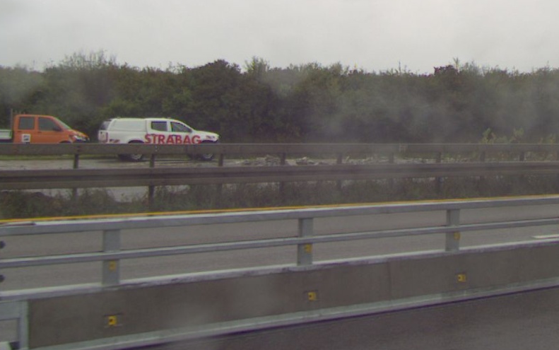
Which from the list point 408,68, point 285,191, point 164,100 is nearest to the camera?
point 285,191

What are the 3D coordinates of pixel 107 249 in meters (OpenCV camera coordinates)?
(-1.96, 0.81, 8.21)

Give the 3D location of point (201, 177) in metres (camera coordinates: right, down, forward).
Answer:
(-1.41, 0.04, 12.86)

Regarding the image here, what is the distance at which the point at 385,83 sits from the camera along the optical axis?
1851 inches

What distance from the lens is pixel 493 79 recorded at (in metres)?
49.6

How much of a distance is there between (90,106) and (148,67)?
498 centimetres

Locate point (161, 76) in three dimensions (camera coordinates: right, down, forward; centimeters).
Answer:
(-735, -593, 4382)

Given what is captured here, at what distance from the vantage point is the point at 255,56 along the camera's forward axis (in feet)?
156

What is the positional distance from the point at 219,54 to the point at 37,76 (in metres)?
11.4

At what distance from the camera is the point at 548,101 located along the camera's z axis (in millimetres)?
50455

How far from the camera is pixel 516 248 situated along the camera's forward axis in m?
6.47

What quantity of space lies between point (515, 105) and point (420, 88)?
7.19 metres

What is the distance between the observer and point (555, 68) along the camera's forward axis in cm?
5489

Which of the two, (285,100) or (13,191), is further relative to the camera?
(285,100)

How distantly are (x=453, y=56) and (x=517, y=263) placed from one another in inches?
1903

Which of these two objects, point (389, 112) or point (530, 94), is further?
point (530, 94)

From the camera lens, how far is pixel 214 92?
44642 millimetres

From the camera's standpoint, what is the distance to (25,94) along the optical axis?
1718 inches

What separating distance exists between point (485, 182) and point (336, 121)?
97.0 ft

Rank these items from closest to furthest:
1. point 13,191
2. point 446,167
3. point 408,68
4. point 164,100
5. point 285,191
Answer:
point 13,191 < point 285,191 < point 446,167 < point 164,100 < point 408,68

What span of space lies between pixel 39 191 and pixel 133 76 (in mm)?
33494

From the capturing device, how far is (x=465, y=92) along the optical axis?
48.5m

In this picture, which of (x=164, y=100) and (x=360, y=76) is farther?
(x=360, y=76)
